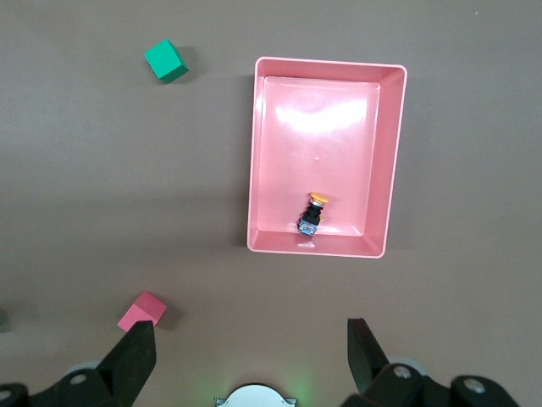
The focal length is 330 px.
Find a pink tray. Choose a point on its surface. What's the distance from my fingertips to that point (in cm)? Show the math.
Where the fingertips would meet: at (251, 324), depth ≈ 16.4 cm
Pink tray: at (326, 126), depth ≈ 62.6 cm
Forward = object depth - fingertip depth = 62.6 - 16.4 = 46.2 cm
Right of the fingertips ≈ 11.3 cm
Down from the fingertips ≈ -20.9 cm
Distance = √(forward² + right² + down²) = √(46.2² + 11.3² + (-20.9)²) = 52.0 cm
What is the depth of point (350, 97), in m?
0.615
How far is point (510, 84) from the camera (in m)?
0.606
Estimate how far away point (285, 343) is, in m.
0.723
